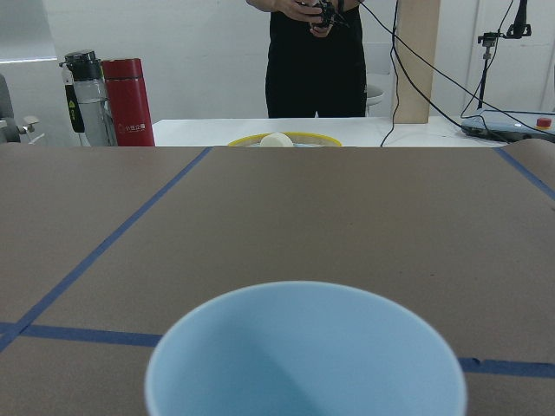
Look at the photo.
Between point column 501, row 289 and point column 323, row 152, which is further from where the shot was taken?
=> point column 323, row 152
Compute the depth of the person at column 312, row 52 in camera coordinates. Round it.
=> 147 cm
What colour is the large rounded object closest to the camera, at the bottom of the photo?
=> Light blue
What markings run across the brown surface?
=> Straight dark blue lines that look like tape run across it.
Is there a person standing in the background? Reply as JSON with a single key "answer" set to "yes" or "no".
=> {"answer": "yes"}
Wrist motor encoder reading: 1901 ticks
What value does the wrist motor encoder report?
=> 1901 ticks
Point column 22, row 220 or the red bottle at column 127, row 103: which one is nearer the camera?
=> point column 22, row 220
